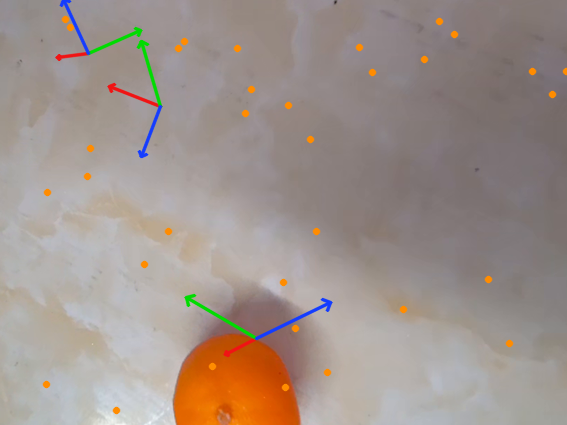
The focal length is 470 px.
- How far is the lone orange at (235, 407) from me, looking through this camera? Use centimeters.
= 14.4
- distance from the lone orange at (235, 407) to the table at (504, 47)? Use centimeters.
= 14.0
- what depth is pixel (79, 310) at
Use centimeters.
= 18.0
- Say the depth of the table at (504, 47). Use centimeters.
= 17.0
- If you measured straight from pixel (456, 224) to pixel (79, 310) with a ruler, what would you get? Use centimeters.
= 14.4
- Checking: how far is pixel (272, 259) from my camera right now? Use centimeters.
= 17.4
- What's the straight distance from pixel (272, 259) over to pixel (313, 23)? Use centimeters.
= 8.1
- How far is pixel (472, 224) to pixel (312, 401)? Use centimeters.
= 8.0
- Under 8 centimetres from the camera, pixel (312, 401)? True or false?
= False
